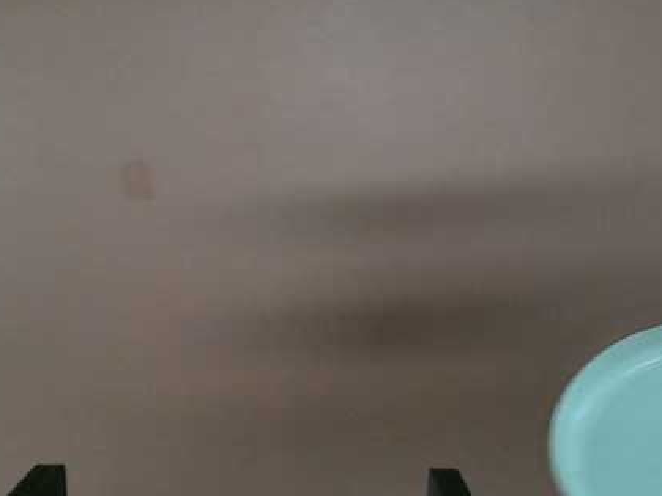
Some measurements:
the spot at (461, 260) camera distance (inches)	17.1
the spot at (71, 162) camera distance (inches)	17.7
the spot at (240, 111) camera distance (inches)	16.8
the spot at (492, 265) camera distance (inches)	17.0
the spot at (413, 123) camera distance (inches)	16.4
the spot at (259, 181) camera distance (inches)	17.2
